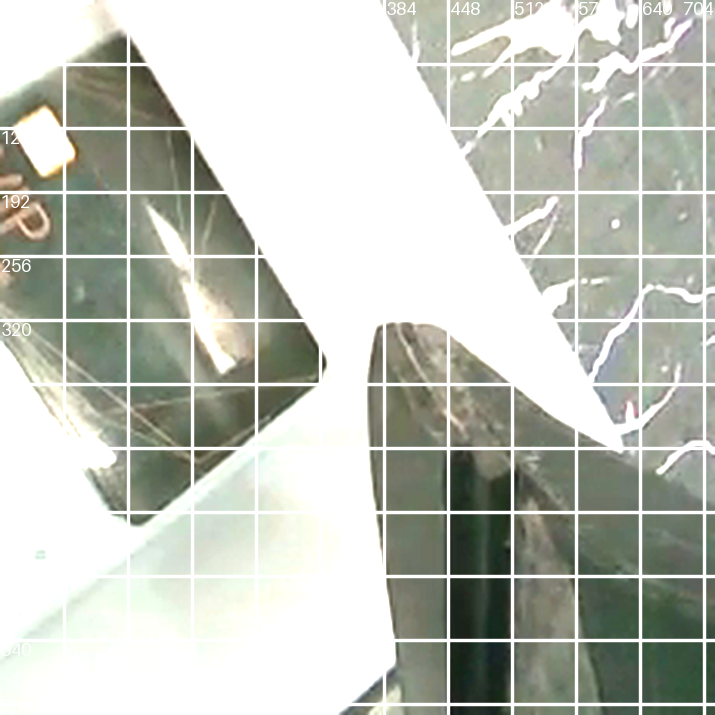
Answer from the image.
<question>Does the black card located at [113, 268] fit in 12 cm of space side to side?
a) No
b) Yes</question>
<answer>b)</answer>
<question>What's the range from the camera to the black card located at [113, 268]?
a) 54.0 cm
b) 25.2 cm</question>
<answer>b)</answer>
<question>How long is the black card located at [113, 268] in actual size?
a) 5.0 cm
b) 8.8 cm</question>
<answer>b)</answer>
